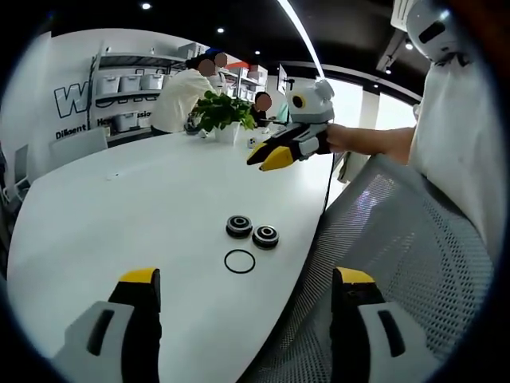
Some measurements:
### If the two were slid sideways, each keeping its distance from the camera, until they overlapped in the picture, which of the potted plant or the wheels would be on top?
the wheels

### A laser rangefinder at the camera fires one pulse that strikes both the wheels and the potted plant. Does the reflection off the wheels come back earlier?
yes

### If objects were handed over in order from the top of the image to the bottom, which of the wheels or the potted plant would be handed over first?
the potted plant

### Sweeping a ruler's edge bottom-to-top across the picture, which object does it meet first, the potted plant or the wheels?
the wheels

